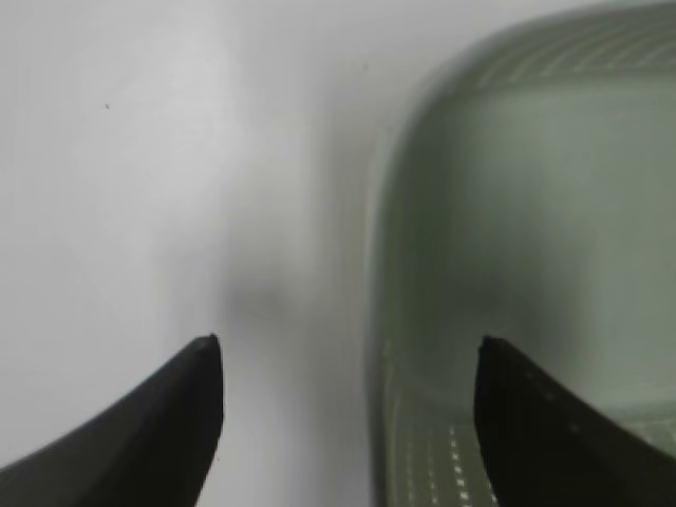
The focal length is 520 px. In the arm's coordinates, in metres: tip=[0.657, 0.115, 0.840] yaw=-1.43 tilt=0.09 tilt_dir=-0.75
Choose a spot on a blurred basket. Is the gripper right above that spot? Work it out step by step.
Blurred basket: at (527, 264)
Spot straight below the gripper: (334, 273)
Offset right in the image ≈ 0.066 m
Offset up in the image ≈ 0.006 m
Image right, in the arm's axes = (cos(yaw), sin(yaw)) = (cos(-1.43), sin(-1.43)) = (0.140, -0.990)
Image up, in the arm's axes = (-sin(yaw), cos(yaw)) = (0.990, 0.140)
Move = offset right * image right + offset up * image up = 0.066 * (0.140, -0.990) + 0.006 * (0.990, 0.140) = (0.015, -0.065) m
Goal = tip + move = (0.657, 0.115) + (0.015, -0.065) = (0.672, 0.050) m
Distance to move = sqrt(0.015^2 + (-0.065)^2) = 0.067 m
Lined up (within 0.02 m)? 0.067 >= 0.02, so no
